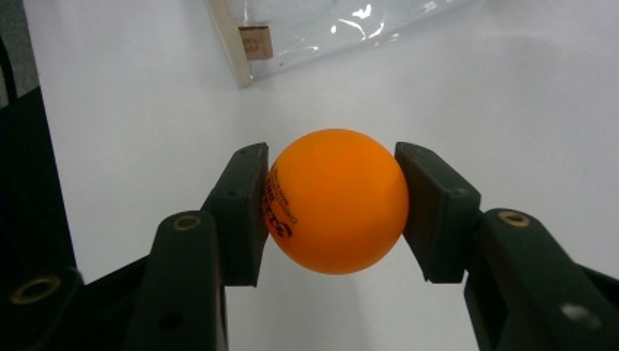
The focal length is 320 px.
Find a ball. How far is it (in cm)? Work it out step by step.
Location: (336, 201)
Endpoints: (285, 150), (387, 252)
Size in pixels = sqrt((387 - 285)^2 + (252 - 150)^2) = 144 px
Physical size: about 4.1 cm
Depth = focal length * physical size / size in pixels = 320 * 4.1 / 144 = 9.1 cm
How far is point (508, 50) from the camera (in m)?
0.220
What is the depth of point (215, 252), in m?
0.065
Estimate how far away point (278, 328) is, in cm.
22.2
